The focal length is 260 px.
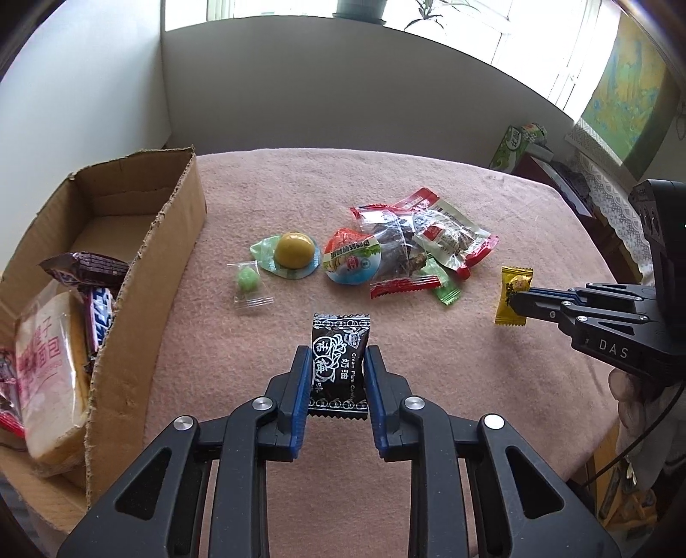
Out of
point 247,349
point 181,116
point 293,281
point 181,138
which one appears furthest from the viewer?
point 181,138

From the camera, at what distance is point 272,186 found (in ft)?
0.779

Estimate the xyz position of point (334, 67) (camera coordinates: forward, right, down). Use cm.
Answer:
(50.8, -0.9, -55.9)

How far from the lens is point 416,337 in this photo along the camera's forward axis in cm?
17.1

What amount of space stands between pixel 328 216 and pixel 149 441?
21.8 cm

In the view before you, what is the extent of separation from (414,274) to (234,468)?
6.76 inches

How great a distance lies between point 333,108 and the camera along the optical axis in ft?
2.008

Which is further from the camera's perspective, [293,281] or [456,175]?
[456,175]

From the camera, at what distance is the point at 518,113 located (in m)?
0.646

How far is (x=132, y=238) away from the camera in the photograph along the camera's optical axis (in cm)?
17.8

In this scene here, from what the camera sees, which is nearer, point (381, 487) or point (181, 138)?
point (381, 487)

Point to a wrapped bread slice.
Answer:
[51,368]

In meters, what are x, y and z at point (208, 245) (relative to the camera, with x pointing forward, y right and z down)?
(0.189, -0.103, -0.031)

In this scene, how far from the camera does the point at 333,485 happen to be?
0.367ft

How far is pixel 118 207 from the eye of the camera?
0.185m

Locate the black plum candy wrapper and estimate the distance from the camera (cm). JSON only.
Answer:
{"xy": [338, 343], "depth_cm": 11.9}

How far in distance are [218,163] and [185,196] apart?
0.135 m

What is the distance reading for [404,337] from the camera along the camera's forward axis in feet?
0.558

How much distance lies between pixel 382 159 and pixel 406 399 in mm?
293
